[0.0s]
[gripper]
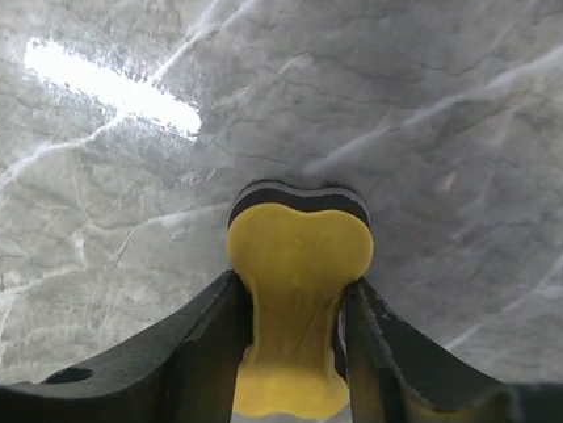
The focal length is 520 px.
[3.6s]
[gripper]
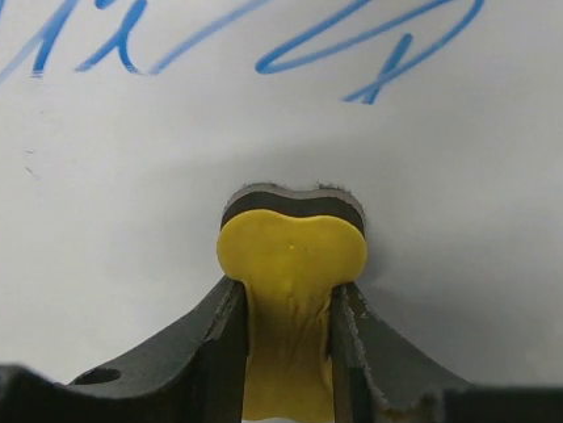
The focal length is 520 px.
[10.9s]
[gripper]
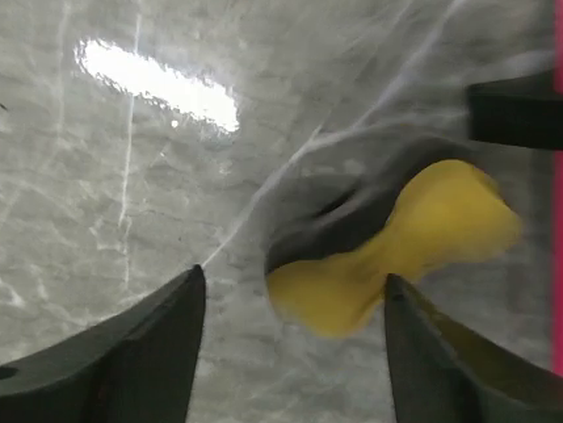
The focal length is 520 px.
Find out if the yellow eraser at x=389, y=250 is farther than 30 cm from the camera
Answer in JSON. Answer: {"result": false}
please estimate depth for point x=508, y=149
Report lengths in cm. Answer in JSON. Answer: {"result_cm": 15.7}
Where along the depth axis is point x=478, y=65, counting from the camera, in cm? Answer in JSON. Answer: {"result_cm": 14.9}
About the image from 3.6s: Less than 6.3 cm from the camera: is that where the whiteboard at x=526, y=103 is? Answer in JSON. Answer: {"result": false}
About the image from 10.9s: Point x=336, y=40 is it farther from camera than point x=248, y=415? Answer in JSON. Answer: {"result": false}
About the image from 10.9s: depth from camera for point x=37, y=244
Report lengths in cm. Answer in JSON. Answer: {"result_cm": 19.1}
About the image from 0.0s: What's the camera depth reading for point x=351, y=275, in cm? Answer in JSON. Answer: {"result_cm": 13.1}
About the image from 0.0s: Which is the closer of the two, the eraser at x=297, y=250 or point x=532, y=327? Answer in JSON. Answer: {"result": "eraser at x=297, y=250"}
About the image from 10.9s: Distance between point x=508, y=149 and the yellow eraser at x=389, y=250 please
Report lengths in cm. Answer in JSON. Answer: {"result_cm": 5.1}
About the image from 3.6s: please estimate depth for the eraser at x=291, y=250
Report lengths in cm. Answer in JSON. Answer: {"result_cm": 12.8}
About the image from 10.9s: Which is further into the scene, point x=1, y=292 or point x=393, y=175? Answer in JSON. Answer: {"result": "point x=1, y=292"}
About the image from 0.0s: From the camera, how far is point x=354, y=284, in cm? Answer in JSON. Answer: {"result_cm": 13.2}
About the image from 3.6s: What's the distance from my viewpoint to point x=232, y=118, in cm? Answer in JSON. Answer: {"result_cm": 12.7}
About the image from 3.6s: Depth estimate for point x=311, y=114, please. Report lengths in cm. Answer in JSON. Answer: {"result_cm": 12.7}
